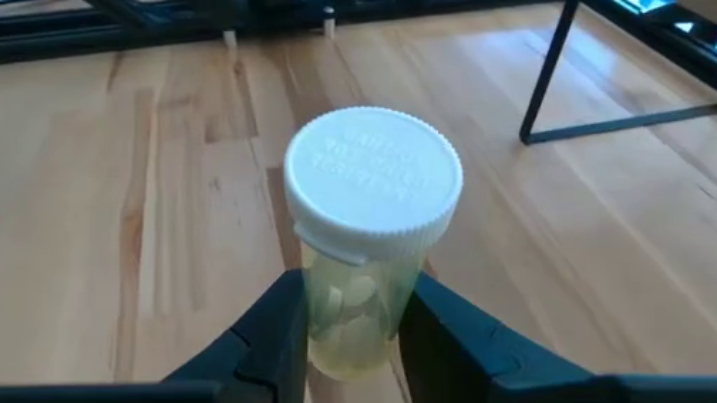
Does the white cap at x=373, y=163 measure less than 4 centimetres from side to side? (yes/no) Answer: Yes
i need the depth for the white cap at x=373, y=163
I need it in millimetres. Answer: Roughly 71 millimetres
